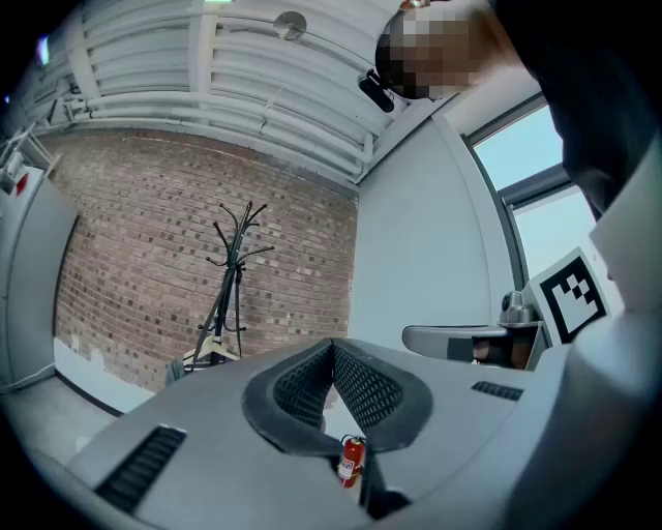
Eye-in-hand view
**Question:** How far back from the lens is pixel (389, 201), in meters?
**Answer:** About 1.29 m.

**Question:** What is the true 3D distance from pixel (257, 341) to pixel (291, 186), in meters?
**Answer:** About 1.32 m.

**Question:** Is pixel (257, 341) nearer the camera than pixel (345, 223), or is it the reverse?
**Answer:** Pixel (257, 341).

